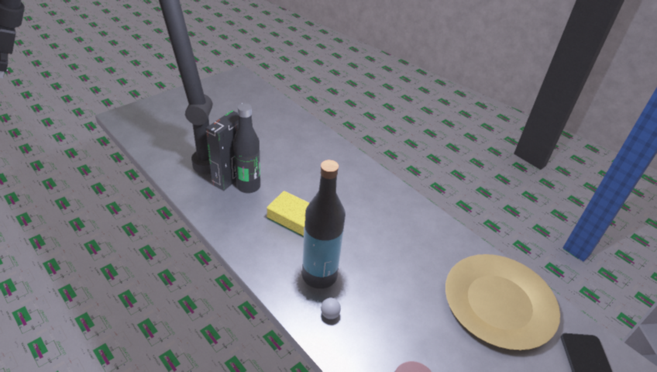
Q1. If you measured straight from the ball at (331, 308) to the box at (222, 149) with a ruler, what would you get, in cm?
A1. 44.7 centimeters

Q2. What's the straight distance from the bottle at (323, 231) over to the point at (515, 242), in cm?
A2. 177.6 centimeters

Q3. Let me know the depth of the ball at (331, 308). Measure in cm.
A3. 96.1 centimeters

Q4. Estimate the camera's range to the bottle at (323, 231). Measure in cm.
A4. 91.9 centimeters

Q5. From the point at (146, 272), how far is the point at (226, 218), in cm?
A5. 116.4 centimeters

